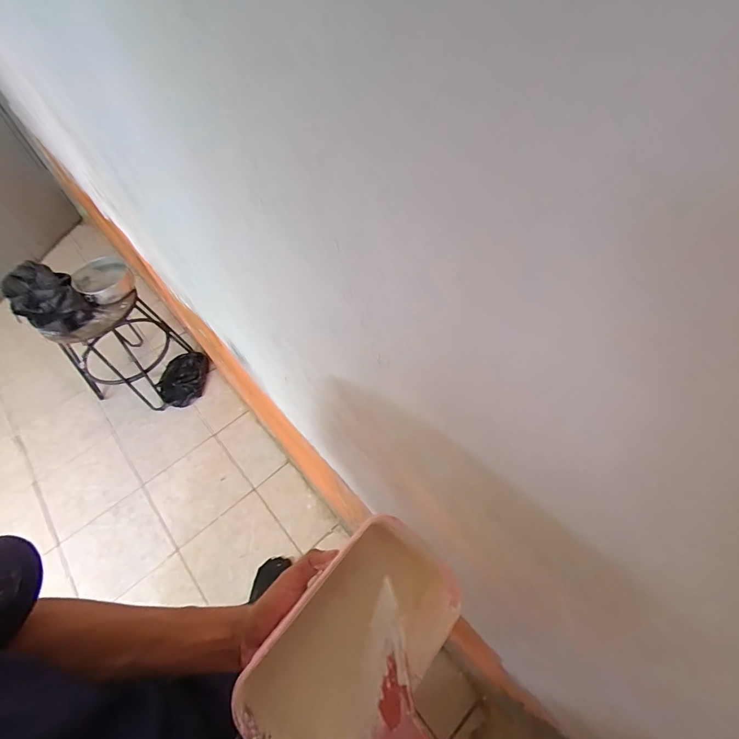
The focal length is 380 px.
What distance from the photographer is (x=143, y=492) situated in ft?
4.804

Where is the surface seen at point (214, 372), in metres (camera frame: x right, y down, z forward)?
(-0.713, 0.014, 1.758)

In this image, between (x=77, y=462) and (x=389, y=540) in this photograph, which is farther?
(x=77, y=462)

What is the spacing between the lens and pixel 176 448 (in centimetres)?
158.4

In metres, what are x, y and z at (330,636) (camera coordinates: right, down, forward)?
(-0.037, 0.259, 0.372)

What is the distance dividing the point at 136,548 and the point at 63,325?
2.622ft

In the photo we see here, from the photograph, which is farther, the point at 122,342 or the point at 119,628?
the point at 122,342

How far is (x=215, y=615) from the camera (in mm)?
372

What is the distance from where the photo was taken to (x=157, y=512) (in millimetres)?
1421

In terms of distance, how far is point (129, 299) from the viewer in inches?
53.75

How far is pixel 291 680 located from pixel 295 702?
17mm

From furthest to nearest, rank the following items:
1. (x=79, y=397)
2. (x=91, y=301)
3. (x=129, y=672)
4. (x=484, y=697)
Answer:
1. (x=79, y=397)
2. (x=91, y=301)
3. (x=484, y=697)
4. (x=129, y=672)

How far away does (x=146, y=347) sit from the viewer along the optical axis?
74.22 inches

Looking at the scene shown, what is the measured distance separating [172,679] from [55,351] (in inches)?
84.05

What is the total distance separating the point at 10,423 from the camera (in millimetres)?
1707

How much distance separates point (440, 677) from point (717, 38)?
1.411 metres

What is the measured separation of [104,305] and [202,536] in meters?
0.880

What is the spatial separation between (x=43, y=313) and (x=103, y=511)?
2.404 feet

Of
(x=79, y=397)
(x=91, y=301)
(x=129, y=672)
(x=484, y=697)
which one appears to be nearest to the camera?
(x=129, y=672)

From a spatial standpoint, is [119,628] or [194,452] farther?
[194,452]

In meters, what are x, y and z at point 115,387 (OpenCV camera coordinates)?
(-1.108, 0.078, 1.672)

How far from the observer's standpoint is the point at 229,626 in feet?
1.193

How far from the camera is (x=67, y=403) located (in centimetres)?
171.2
